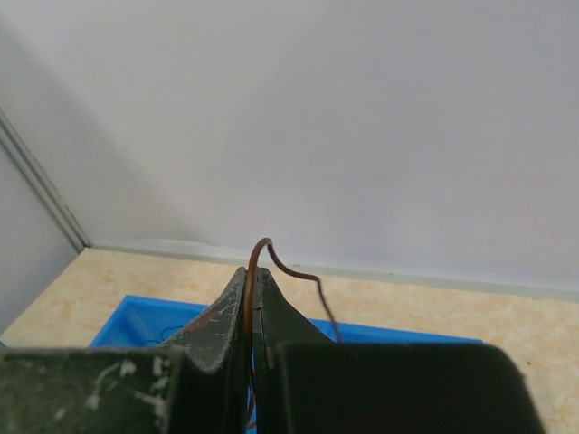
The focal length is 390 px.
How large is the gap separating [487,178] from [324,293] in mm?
285

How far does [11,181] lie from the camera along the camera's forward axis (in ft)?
2.48

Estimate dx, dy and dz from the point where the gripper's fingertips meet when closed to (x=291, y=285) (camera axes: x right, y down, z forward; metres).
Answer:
(0.016, 0.093, 0.509)

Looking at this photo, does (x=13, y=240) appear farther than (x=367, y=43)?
Yes

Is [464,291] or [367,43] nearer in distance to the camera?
[367,43]

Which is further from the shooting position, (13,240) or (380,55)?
(13,240)

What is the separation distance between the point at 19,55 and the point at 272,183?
0.47m

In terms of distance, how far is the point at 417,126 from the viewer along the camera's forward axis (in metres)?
0.49

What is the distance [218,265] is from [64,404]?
721 millimetres

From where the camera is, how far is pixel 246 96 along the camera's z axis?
21.26 inches

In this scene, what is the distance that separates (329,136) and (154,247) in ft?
1.56

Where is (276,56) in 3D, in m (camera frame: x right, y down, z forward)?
(-0.017, -0.202, 0.493)

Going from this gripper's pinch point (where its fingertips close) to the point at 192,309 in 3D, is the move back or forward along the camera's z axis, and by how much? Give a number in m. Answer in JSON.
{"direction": "forward", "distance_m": 0.359}

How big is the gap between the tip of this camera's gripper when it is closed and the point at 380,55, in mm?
387

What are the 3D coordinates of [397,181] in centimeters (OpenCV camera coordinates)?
(14.9, -4.9, 55.2)

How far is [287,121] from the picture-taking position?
54.7cm

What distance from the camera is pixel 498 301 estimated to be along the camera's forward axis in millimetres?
557

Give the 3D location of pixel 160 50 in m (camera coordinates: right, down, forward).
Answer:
(-0.180, -0.233, 0.534)

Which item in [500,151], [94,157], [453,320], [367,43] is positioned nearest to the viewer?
[367,43]

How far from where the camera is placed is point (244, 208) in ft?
2.23

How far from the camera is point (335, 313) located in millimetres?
594

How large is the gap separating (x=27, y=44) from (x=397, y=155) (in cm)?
59.9

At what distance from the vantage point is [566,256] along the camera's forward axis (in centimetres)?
54.1

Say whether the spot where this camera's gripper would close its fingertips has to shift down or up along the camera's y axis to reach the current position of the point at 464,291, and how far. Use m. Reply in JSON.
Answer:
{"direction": "down", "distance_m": 0.087}

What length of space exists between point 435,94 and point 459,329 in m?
0.31

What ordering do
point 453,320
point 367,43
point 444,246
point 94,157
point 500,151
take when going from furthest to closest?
point 94,157 > point 444,246 > point 453,320 > point 500,151 > point 367,43

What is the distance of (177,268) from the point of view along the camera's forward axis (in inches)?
29.63
